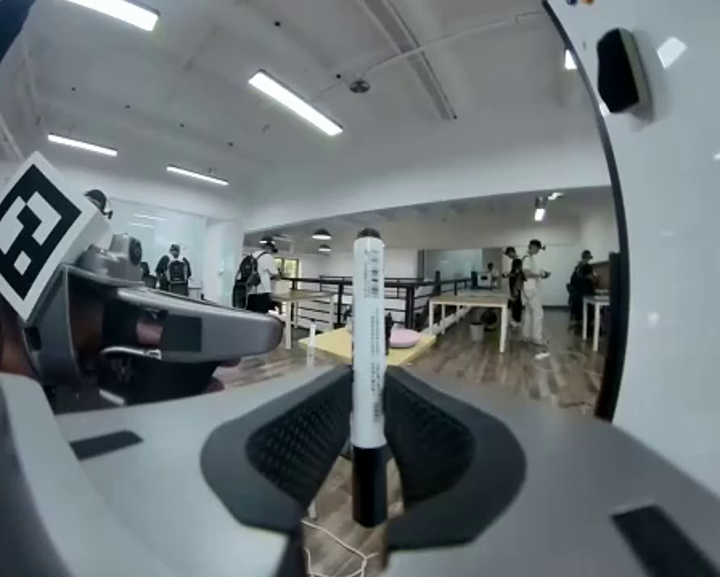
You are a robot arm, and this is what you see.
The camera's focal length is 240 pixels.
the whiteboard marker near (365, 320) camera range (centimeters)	11.3
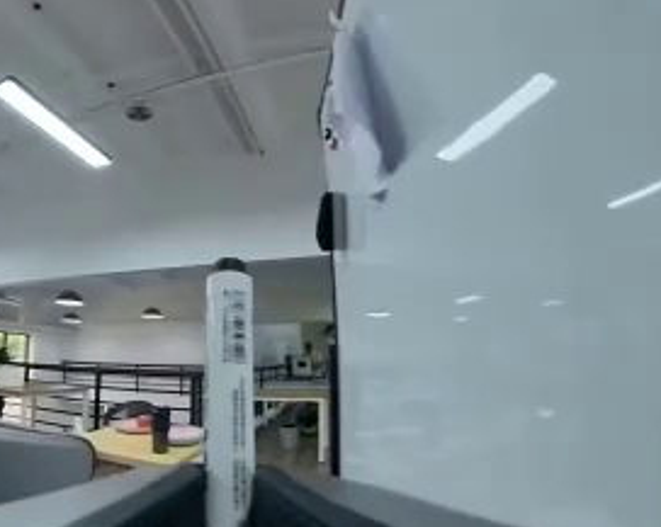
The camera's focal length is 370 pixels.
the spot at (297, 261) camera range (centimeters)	379.1
